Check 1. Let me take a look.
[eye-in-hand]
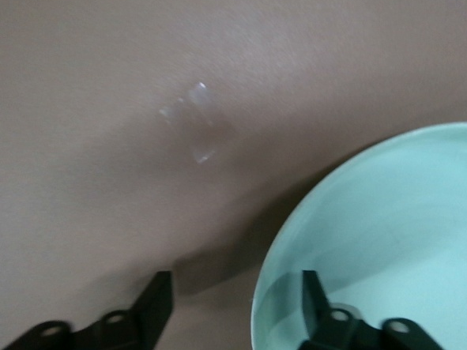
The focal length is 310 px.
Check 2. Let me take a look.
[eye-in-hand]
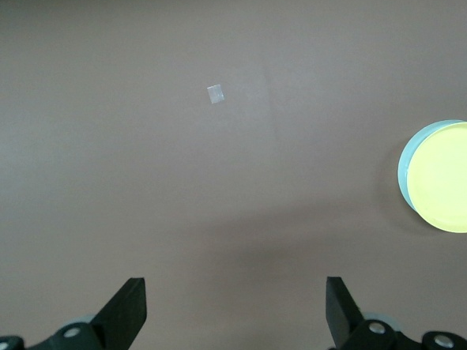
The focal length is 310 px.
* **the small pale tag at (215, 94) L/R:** left
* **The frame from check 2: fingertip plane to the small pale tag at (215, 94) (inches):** 15.5
